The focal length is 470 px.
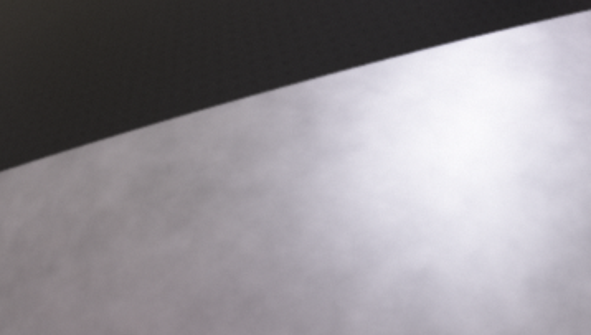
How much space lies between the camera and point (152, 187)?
37.6cm

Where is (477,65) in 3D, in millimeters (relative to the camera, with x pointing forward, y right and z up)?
(383, 160, 88)

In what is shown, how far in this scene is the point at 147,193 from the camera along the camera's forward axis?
1.222ft

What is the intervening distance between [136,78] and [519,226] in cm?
155.1

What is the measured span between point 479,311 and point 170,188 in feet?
0.811

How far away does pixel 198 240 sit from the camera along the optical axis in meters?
0.333

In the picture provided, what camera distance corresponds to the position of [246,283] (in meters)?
0.303

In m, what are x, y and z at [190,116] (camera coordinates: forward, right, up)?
(0.422, -0.096, 0.046)

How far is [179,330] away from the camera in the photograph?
290mm

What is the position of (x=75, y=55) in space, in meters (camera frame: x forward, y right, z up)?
(1.846, -0.961, 0.468)

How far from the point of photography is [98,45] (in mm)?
1847

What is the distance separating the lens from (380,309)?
27.1 centimetres

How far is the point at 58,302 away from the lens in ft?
1.053

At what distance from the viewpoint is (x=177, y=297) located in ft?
1.004
